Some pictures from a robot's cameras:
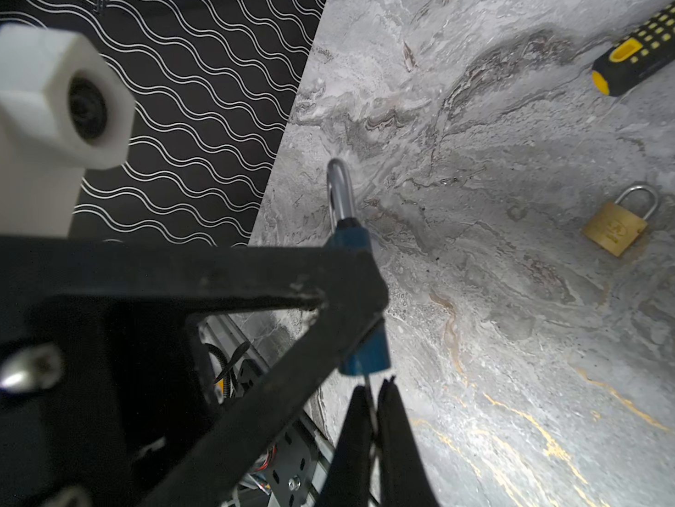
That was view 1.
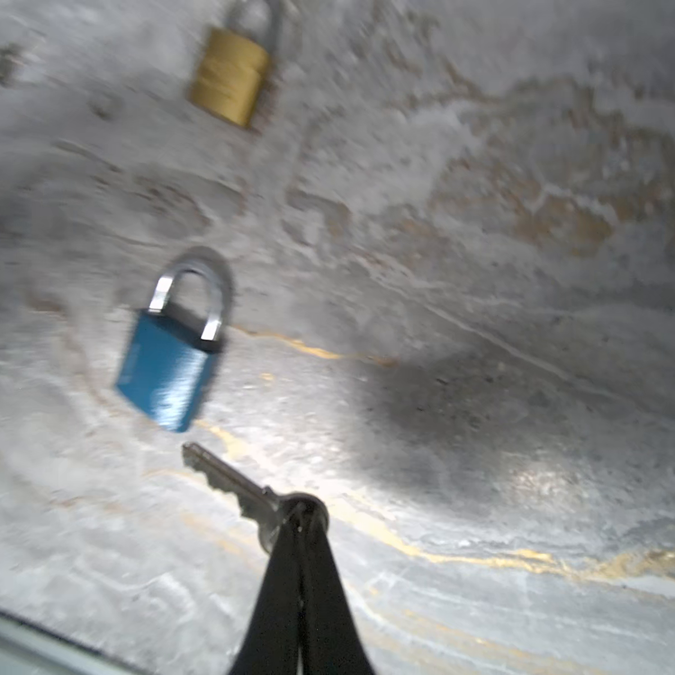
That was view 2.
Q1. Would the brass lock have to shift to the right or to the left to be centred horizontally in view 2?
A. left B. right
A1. B.

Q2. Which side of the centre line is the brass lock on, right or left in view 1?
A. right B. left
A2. A.

